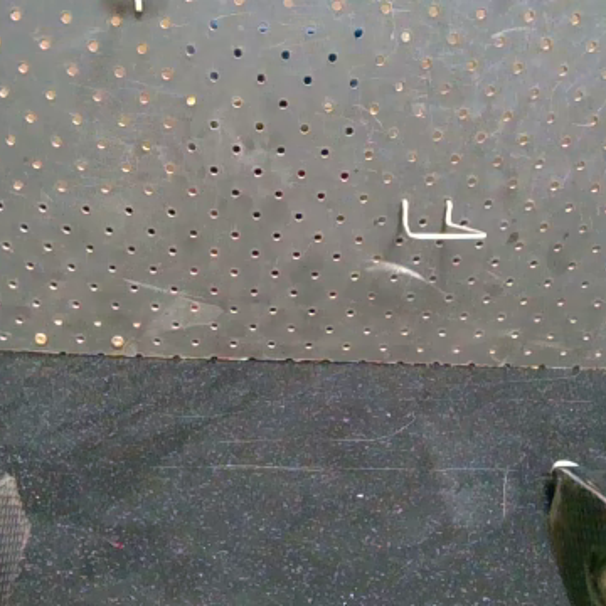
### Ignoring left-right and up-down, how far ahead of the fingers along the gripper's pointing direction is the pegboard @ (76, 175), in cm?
24.7cm more.

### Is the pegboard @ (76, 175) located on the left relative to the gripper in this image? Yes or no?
yes

